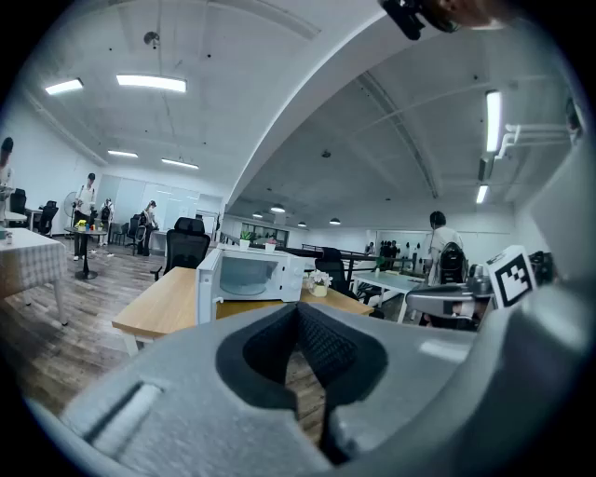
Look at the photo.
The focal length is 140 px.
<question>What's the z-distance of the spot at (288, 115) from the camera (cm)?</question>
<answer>around 97.9 centimetres</answer>
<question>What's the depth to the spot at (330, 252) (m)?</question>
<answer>around 1.571 metres</answer>
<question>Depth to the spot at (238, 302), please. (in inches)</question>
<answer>around 24.4 inches</answer>
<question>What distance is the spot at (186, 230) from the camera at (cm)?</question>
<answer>around 135.6 centimetres</answer>
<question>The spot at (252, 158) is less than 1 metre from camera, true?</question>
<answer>no</answer>
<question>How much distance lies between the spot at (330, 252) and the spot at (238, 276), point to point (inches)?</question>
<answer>around 41.0 inches</answer>
